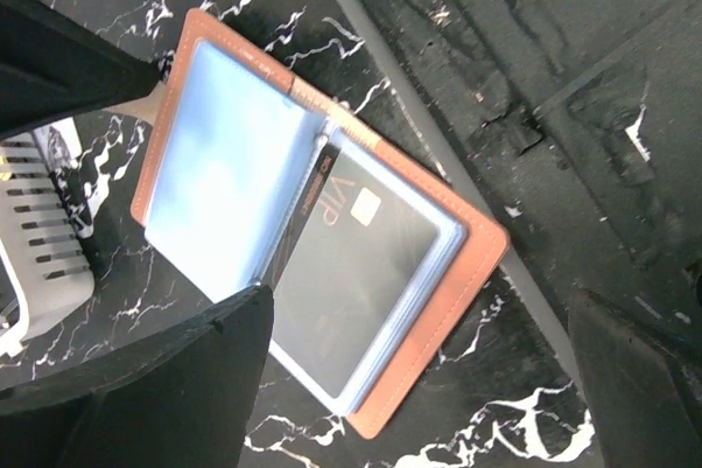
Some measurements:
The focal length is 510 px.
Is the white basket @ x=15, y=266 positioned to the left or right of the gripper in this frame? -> Left
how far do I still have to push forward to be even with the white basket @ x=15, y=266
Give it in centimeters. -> About 7 centimeters
